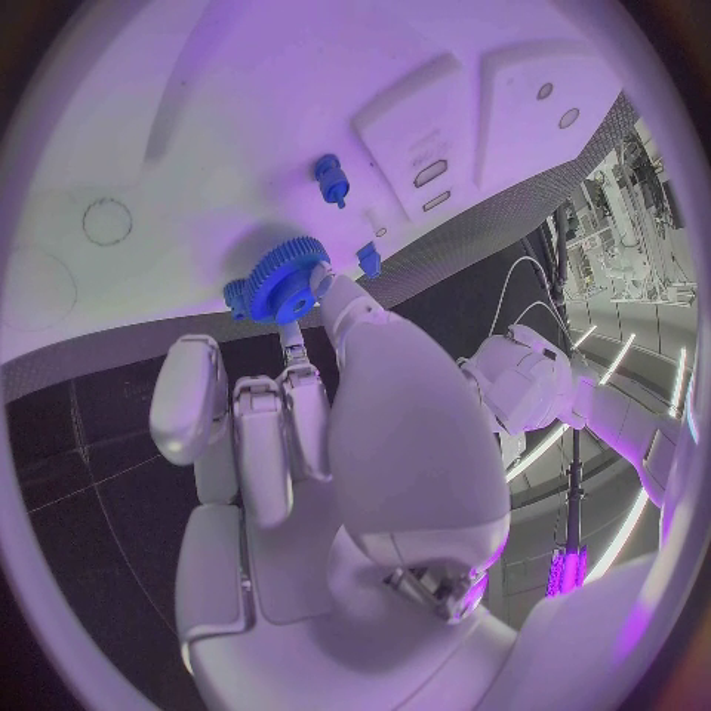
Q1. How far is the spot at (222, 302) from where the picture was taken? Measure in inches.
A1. 6.3

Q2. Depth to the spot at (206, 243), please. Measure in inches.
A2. 3.5

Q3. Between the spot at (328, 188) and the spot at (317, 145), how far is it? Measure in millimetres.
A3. 18

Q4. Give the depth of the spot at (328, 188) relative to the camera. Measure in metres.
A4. 0.083

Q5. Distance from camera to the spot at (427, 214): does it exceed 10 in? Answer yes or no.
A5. no

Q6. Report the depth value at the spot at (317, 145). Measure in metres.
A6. 0.072

